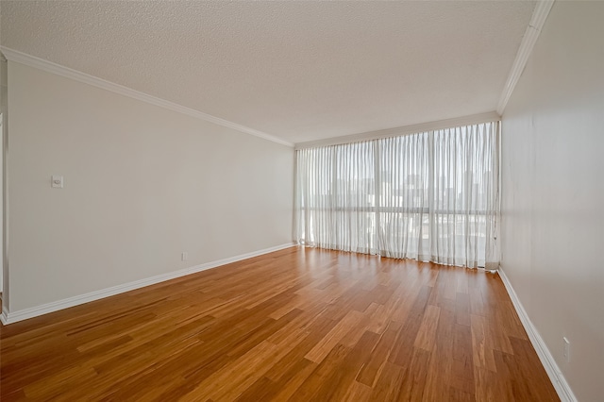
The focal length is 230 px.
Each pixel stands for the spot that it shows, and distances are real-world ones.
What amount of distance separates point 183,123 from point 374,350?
3993 mm

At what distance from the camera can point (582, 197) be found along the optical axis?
1.27 meters

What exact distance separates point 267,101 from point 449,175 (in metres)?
3.49

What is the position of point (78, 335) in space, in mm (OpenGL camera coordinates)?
(-2046, -1232, -2125)

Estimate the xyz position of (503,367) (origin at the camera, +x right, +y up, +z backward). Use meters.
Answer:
(1.48, -1.22, -1.70)

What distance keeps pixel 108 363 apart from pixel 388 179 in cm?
486

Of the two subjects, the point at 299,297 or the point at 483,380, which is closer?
the point at 483,380

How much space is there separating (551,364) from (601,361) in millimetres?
774

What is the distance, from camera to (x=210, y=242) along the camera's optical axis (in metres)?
4.18

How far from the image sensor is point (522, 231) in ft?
8.08

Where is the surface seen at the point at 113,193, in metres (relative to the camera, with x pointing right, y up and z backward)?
(-2.44, 0.09, -3.01)

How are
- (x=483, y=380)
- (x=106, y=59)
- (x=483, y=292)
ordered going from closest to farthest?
(x=483, y=380) < (x=106, y=59) < (x=483, y=292)

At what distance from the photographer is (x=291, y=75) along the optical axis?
2729 mm

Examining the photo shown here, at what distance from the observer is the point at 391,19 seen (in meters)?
1.87

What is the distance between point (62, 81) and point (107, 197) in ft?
4.48

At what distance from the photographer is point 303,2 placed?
1.73 m

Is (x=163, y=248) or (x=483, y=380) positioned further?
(x=163, y=248)

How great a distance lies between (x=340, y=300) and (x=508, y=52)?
316cm

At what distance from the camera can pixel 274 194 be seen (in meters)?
5.66

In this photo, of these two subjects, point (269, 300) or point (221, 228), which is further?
point (221, 228)

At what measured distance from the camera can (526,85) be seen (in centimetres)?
231

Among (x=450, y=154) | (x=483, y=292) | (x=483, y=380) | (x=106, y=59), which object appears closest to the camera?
(x=483, y=380)

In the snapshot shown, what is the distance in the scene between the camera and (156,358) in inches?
71.4
